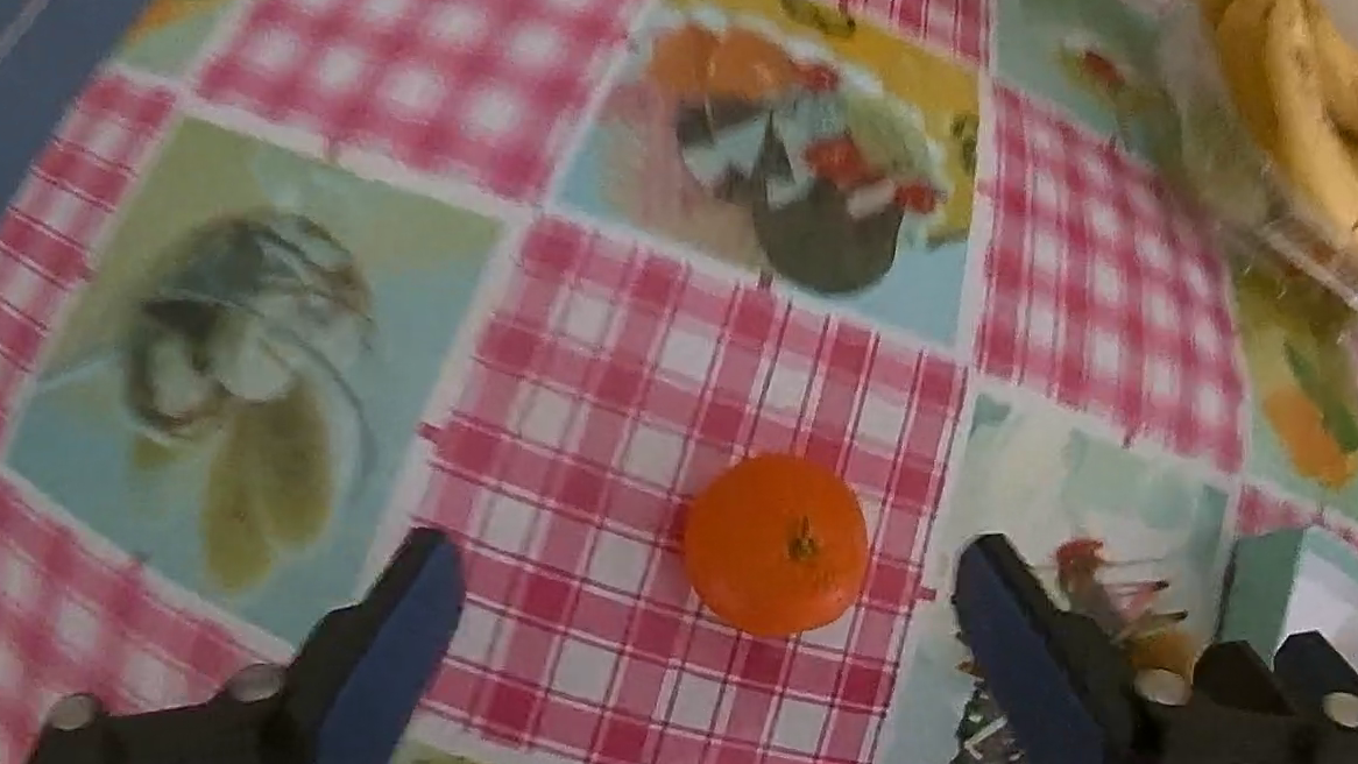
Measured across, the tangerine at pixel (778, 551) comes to 0.038 meters.
